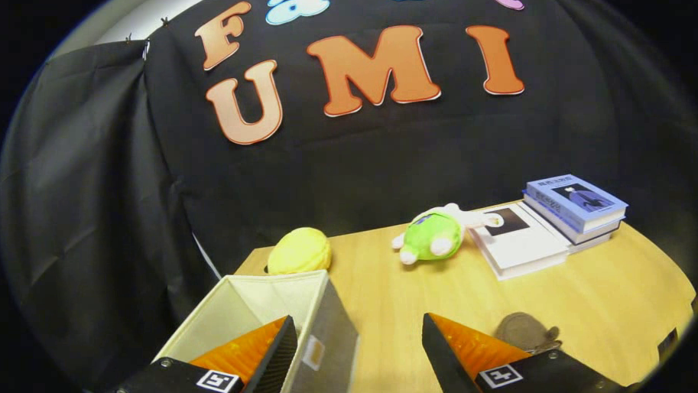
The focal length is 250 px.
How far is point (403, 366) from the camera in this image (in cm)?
26.6

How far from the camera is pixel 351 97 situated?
702 millimetres

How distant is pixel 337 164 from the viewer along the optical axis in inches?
30.84

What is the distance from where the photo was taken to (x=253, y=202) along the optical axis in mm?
881

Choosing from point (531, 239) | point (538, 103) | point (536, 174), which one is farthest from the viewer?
point (536, 174)

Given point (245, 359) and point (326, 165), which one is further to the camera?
point (326, 165)

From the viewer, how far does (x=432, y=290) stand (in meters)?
0.414

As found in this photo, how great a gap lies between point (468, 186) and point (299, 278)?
25.31 inches

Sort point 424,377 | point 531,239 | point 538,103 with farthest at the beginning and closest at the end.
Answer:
point 538,103
point 531,239
point 424,377

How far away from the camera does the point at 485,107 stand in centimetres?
64.4

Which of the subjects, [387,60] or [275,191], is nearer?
[387,60]

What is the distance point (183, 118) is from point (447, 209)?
998 millimetres

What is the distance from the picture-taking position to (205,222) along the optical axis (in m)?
0.916

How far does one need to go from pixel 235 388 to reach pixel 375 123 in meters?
0.751

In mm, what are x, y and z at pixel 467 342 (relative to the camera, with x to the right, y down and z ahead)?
(56, 79, 90)

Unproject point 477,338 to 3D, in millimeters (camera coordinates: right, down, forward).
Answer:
(63, 78, 92)

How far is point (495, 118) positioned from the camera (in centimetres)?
64.9

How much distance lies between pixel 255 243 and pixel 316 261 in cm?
51.1

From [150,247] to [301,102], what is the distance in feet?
2.636

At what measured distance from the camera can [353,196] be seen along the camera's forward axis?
0.812m

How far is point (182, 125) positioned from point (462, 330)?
3.584 feet

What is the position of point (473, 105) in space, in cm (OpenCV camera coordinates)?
(37.2, -32.4, 64.9)

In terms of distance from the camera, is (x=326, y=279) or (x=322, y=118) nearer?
(x=326, y=279)
